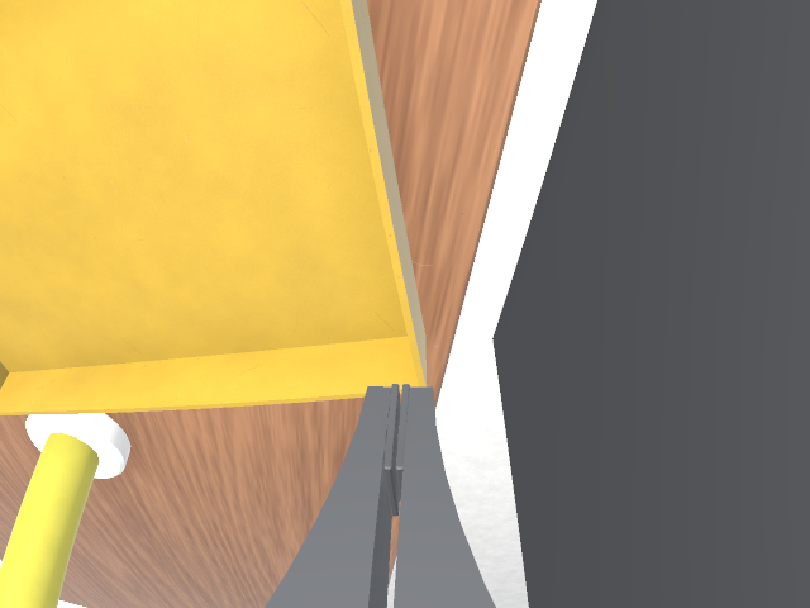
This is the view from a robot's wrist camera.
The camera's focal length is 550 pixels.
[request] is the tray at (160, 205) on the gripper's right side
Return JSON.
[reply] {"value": false}
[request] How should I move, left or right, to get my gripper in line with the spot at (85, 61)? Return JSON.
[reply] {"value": "left"}
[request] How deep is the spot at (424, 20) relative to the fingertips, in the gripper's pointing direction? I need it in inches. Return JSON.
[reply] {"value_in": 5.7}
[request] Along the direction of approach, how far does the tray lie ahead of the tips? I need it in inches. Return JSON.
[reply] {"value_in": 5.5}
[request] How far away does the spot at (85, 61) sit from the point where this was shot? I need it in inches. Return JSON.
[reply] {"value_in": 7.2}
